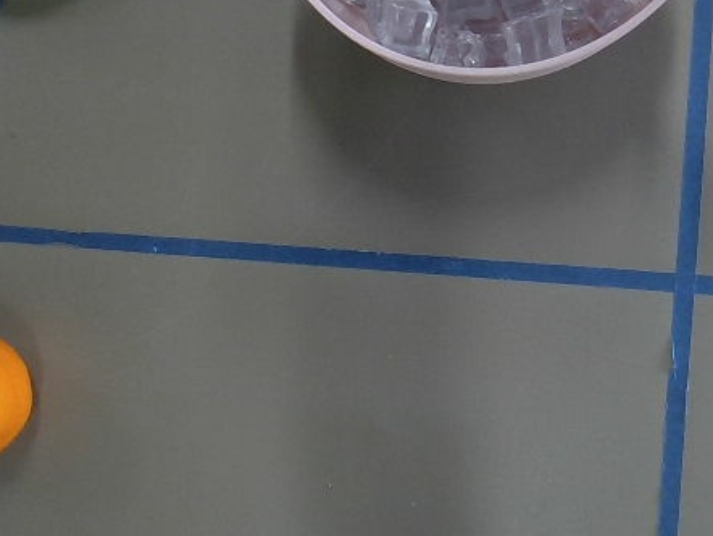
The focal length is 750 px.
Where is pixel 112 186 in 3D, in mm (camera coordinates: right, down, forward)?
(-139, -47, 437)

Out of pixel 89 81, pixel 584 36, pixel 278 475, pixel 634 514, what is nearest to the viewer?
pixel 584 36

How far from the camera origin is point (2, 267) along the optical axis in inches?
17.62

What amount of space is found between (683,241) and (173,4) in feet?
1.023

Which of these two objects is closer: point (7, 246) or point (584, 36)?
point (584, 36)

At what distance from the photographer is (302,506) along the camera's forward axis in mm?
410

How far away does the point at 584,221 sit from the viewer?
15.26 inches

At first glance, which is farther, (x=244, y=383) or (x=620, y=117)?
(x=244, y=383)

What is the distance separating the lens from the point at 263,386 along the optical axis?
16.41 inches

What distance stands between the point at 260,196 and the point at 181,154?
0.172 feet

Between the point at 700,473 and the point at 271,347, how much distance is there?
236 millimetres

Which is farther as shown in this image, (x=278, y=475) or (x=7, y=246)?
(x=7, y=246)

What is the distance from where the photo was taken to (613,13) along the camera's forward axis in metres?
0.332

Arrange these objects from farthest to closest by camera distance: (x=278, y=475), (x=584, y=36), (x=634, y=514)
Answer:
(x=278, y=475), (x=634, y=514), (x=584, y=36)

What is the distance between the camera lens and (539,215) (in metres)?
0.392

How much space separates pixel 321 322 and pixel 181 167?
0.391 ft

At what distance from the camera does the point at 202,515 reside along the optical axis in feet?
1.379

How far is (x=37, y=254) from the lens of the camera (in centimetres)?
44.4

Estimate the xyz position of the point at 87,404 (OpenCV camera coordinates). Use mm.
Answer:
(-151, 77, 435)

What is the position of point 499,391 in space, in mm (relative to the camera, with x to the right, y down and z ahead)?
(76, 66, 393)

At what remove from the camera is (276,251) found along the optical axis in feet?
1.371

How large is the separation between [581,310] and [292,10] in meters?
0.230

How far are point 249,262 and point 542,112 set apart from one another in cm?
18.0
